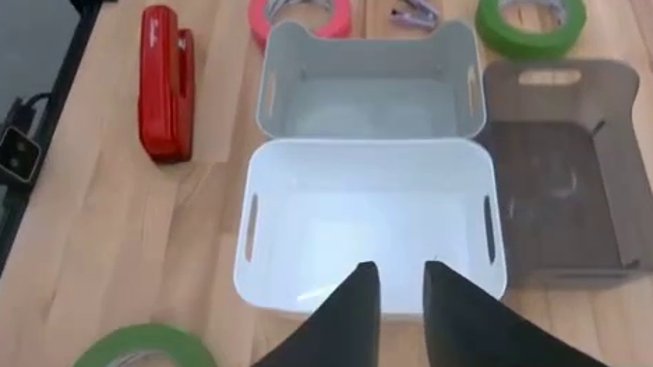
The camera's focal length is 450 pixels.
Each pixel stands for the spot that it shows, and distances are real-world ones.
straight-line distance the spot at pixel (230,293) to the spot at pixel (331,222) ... 10.9cm.
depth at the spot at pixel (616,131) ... 41.4cm.
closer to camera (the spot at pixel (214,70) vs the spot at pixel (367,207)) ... The spot at pixel (367,207).
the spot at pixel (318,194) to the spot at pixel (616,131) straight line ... 29.1cm.
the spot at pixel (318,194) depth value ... 42.9cm.
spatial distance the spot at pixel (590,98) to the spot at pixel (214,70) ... 39.9cm.
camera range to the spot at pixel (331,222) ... 41.8cm.
